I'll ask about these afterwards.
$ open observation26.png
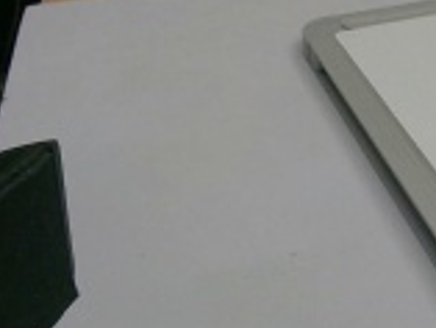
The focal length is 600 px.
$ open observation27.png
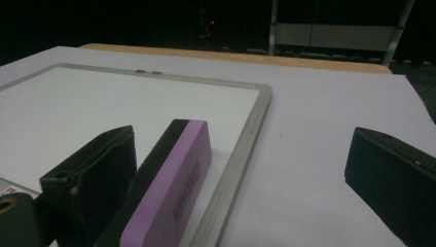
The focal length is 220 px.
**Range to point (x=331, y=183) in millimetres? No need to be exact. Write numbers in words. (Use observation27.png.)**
one hundred ninety-seven millimetres

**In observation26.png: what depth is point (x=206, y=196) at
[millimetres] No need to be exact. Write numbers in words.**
two hundred fifty-three millimetres

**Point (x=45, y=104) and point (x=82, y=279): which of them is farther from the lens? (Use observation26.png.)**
point (x=45, y=104)

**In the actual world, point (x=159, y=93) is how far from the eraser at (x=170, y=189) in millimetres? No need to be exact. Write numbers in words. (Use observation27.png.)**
two hundred twenty-six millimetres

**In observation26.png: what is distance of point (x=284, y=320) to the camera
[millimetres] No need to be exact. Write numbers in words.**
one hundred ninety-eight millimetres

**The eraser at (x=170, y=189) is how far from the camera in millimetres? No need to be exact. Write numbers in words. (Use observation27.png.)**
one hundred thirty-two millimetres

